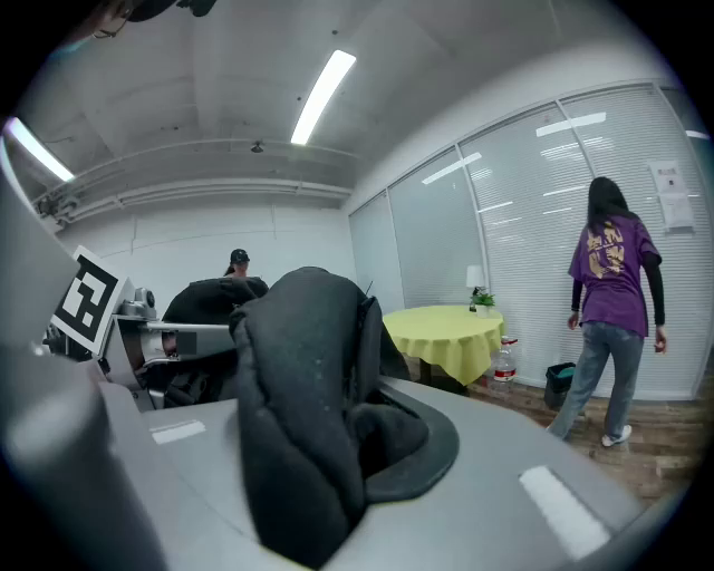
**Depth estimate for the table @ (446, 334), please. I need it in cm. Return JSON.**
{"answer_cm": 92.3}

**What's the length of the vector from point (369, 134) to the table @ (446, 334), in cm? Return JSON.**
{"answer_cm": 326.5}

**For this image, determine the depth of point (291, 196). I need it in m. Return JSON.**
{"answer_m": 2.952}

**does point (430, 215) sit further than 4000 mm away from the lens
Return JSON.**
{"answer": false}

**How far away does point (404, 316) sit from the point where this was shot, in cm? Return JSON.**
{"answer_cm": 157.5}

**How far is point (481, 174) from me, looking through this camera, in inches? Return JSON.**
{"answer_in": 48.6}

